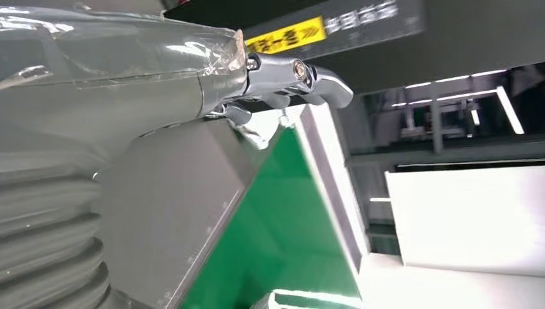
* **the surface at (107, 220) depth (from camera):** 27 centimetres
